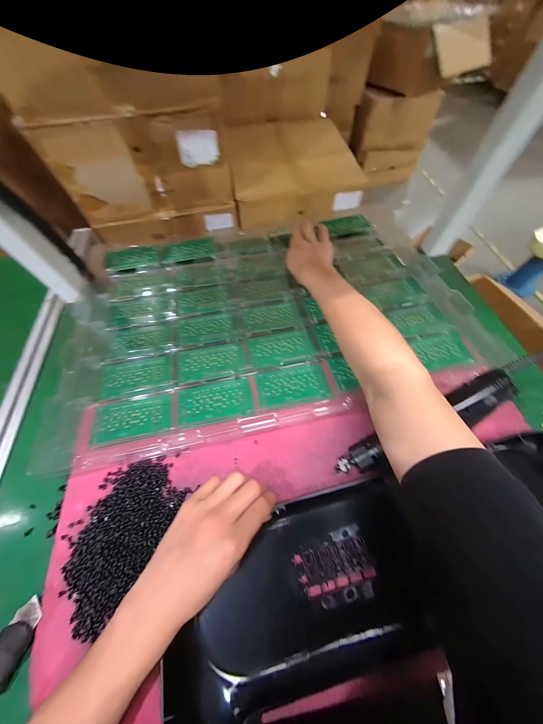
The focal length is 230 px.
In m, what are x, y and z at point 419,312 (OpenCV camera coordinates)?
(0.263, -0.088, 0.406)

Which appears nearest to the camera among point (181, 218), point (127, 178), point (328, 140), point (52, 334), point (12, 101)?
point (52, 334)

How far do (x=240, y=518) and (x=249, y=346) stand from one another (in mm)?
240

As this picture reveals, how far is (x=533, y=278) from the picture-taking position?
1.347 meters

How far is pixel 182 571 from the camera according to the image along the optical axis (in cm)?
18.9

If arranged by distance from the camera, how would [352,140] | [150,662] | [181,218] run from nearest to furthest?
[150,662] → [181,218] → [352,140]

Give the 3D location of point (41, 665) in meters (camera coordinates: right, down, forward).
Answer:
(-0.224, 0.295, 0.222)

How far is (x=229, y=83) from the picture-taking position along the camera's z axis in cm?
94.2

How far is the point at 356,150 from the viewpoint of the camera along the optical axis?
177.3 centimetres

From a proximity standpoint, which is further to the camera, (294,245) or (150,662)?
(294,245)

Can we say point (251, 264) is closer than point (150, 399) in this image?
No

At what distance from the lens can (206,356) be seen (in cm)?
37.5

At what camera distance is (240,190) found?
2.802ft

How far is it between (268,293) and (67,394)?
0.358 metres

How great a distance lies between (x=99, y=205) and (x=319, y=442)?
98.9cm

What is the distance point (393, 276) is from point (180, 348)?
0.420m

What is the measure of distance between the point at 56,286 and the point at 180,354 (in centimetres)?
27.6

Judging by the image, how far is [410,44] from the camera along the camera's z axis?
1320 millimetres

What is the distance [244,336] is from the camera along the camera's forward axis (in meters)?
0.389

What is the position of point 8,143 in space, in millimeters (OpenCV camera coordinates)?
(-758, -629, 657)

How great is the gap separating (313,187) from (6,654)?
1258 millimetres

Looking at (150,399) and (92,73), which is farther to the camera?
(92,73)

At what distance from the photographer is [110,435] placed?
0.312 meters
